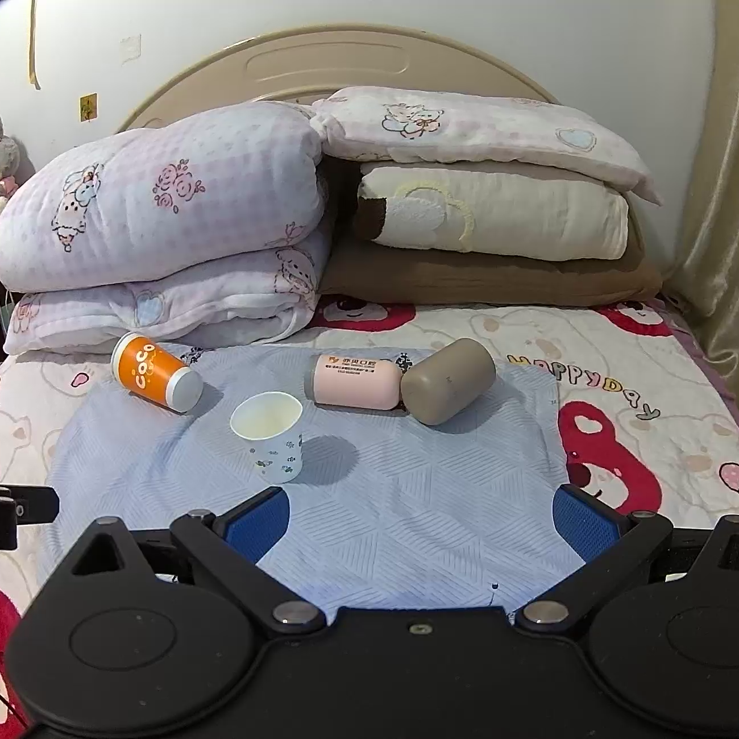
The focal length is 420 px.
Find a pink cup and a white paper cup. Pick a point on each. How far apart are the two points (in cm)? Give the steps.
Pink cup: at (354, 382), depth: about 49.9 cm
White paper cup: at (271, 435), depth: about 42.3 cm
Gap in the image plane: about 9.6 cm
Depth gap = 49.9 - 42.3 = 7.6 cm
Total distance = sqrt(gap in the image plane^2 + depth gap^2) = sqrt(9.6^2 + 7.6^2) = 12.2 cm
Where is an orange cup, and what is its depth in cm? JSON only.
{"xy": [154, 379], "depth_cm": 47.7}
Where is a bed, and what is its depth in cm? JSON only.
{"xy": [646, 455], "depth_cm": 52.4}
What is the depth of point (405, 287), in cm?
72.3
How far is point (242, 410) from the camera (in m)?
0.414
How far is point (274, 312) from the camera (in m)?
0.621
